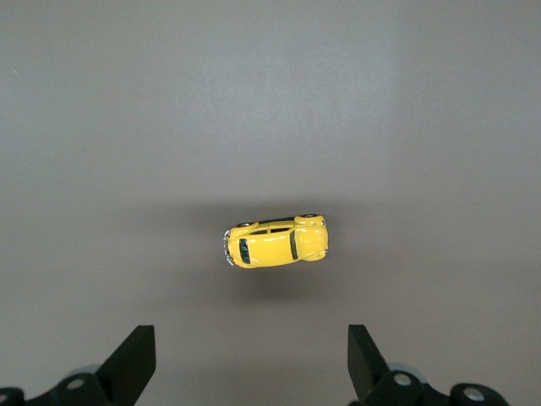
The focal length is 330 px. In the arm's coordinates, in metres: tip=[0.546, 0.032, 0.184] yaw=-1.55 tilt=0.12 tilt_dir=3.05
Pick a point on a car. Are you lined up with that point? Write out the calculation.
Car: pixel (275, 241)
Where the gripper would land: (264, 235)
Error right in the picture: about 0.011 m
Error up in the picture: about -0.006 m
Picture right, in the arm's axes = (cos(yaw), sin(yaw)) = (cos(-1.55), sin(-1.55)) = (0.021, -1.000)
Picture up, in the arm's axes = (-sin(yaw), cos(yaw)) = (1.000, 0.021)
Move = error right * picture right + error up * picture up = 0.011 * (0.021, -1.000) + (-0.006) * (1.000, 0.021) = (-0.006, -0.011) m
Goal = tip + move = (0.546, 0.032) + (-0.006, -0.011) = (0.540, 0.021) m
Distance to move = sqrt((-0.006)^2 + (-0.011)^2) = 0.013 m
Lined up (within 0.02 m)? 0.013 < 0.02, so yes
